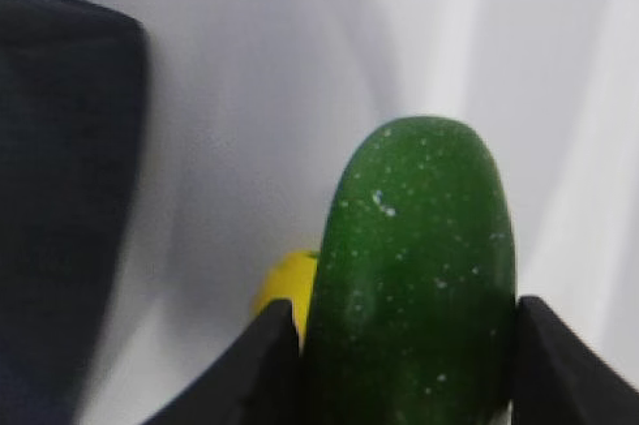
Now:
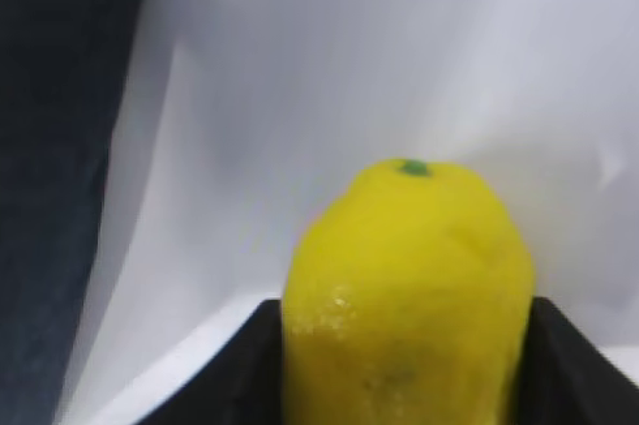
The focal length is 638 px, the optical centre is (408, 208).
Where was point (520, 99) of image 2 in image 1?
hidden
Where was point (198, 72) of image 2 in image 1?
[176, 217]
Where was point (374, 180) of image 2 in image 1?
[306, 281]
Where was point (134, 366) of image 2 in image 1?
[111, 411]
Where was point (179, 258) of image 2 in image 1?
[154, 332]
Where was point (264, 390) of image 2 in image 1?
on the gripper
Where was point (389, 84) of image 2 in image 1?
[300, 227]
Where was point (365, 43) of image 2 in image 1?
[286, 206]
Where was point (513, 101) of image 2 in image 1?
hidden
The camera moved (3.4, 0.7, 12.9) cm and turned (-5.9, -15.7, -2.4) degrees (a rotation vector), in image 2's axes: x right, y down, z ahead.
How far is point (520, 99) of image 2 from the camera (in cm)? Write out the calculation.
Same point in image 1: hidden, so can't triangulate
Depth ≈ 12.7 cm
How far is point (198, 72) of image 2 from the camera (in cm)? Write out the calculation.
Same point in image 1: (176, 217)
Lens distortion: small
Corrected for the turn = (176, 217) rotated by (5.9, 15.7, 2.4) degrees = (361, 146)
Parallax in x = 361 - 198 = 163 px
Pixels from centre = 361 - 408 = -47 px
Depth = (focal length · move right - pixels from centre · move ahead) / parallax = (638 · 3.4 - (-47) · 12.9) / 163 = (2169.2 - (-606.3)) / 163 = 2775.5 / 163 = 17.0 cm
